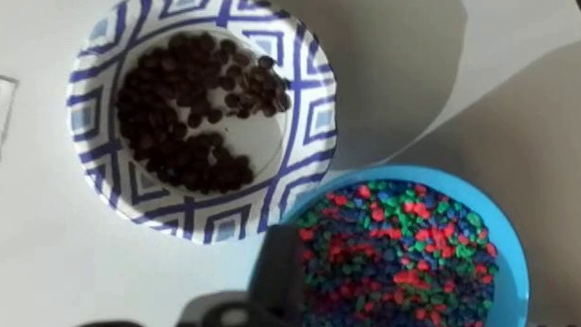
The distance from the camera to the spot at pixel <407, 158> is 45 cm.
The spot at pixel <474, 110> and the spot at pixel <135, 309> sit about 26 cm from each other.
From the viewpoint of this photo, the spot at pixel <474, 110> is 46 cm away.
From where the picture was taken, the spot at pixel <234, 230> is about 40 cm away.
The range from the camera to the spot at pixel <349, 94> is 44 cm.
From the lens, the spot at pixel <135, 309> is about 44 cm away.
